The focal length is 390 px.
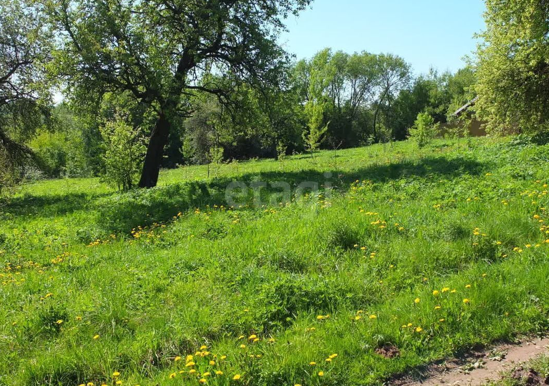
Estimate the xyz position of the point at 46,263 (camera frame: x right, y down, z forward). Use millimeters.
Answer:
(-4269, 1324, 7436)

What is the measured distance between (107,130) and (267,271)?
1200 cm

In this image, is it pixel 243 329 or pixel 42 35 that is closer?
pixel 243 329

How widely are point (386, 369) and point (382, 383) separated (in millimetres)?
155

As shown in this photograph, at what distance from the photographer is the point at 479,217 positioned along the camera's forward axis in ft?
22.6

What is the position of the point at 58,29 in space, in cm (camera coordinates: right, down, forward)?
(-791, -600, 1419)

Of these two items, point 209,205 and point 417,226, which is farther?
point 209,205

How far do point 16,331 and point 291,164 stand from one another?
1622cm

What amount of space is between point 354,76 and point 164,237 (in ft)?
205

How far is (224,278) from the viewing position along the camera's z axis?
5.64 meters

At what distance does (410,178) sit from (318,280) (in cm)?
648

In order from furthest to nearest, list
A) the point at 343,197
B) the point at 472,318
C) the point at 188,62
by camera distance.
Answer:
1. the point at 188,62
2. the point at 343,197
3. the point at 472,318

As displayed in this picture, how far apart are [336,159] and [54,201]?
13.5 metres

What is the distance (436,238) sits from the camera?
250 inches

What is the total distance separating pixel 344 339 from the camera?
404 centimetres

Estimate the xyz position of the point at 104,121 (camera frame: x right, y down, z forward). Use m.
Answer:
(-6.89, -2.89, 15.78)

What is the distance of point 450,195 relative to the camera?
859 cm

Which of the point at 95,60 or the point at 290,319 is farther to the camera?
the point at 95,60

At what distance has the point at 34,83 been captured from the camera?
56.9ft

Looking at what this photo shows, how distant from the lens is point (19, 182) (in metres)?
12.7

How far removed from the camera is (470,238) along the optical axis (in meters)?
6.07

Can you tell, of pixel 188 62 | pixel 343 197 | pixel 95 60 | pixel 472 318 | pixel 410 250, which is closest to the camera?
pixel 472 318

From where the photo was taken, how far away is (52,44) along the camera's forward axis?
14822 millimetres
